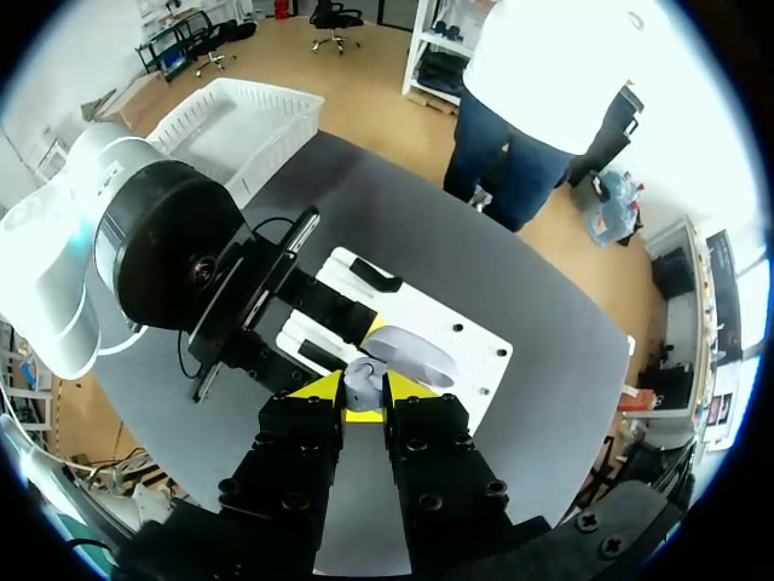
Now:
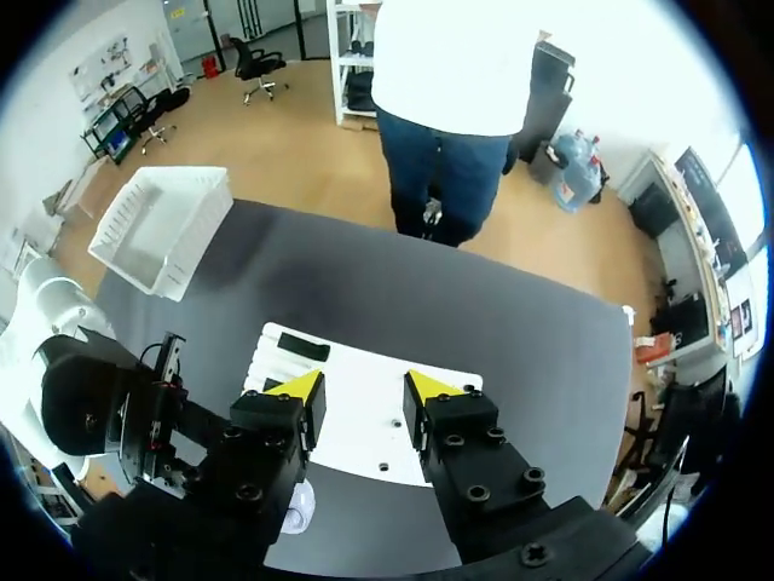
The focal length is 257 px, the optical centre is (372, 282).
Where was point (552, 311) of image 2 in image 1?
[573, 314]
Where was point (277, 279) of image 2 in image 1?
[352, 211]
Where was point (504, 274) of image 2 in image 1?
[545, 268]
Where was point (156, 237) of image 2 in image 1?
[225, 146]
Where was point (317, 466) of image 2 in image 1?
[349, 397]
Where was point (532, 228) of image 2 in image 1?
[560, 246]
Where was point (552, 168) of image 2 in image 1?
[592, 199]
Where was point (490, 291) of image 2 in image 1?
[531, 278]
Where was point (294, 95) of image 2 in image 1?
[364, 55]
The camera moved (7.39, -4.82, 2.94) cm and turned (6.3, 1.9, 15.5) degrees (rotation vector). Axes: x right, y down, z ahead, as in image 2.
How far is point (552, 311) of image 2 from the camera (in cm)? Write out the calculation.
In image 1: (573, 314)
Lens distortion: too large to triangulate
Depth ≈ 34.3 cm
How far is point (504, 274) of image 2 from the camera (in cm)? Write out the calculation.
In image 1: (545, 268)
Lens distortion: too large to triangulate
Depth ≈ 36.9 cm
